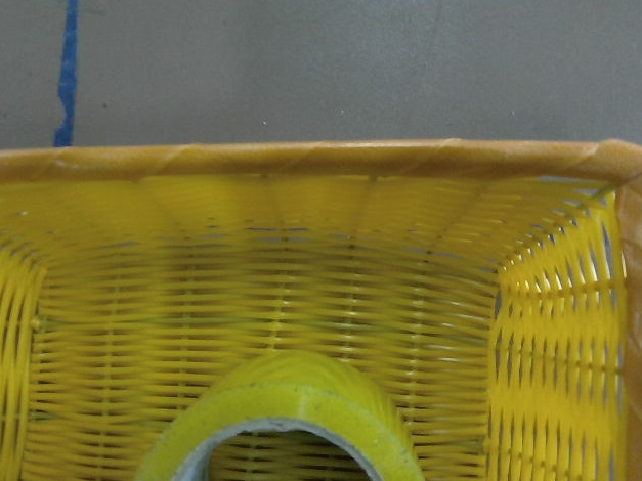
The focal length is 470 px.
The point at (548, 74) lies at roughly 22 centimetres from the camera.
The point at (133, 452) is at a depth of 21 centimetres.
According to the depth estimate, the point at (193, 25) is 24 centimetres from the camera.
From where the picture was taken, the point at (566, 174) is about 16 centimetres away.
